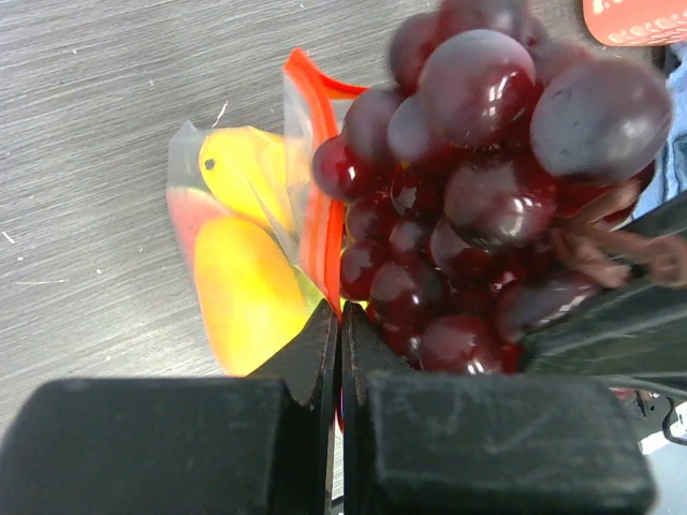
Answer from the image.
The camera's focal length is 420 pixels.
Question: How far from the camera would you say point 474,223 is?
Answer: About 8.9 cm.

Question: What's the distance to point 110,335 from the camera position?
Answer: The depth is 34.5 cm.

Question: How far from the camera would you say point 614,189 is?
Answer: 8.1 cm or so.

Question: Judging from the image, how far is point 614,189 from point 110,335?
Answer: 36.8 cm

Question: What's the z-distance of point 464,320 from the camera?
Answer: 9.6 cm, roughly.

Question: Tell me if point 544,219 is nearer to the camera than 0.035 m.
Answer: No.

